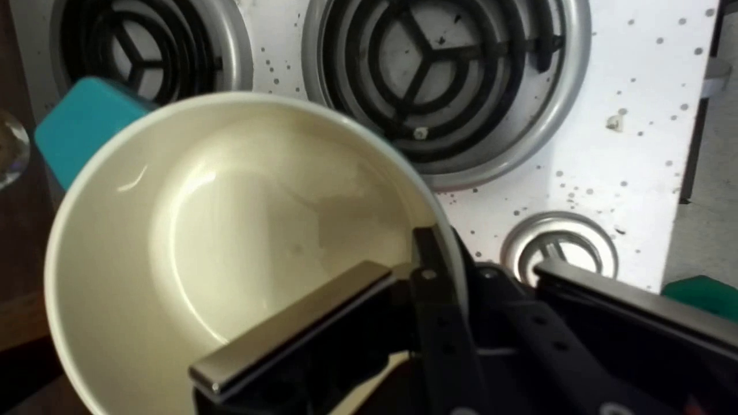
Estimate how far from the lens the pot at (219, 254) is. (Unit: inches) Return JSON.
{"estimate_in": 7.2}
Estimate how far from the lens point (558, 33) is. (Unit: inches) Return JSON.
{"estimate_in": 7.2}
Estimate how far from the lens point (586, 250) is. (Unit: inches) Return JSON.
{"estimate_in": 8.1}
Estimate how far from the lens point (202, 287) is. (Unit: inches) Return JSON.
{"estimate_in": 7.3}
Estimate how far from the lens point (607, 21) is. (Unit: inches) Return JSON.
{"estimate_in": 7.3}
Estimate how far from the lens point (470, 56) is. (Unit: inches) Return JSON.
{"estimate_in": 7.8}
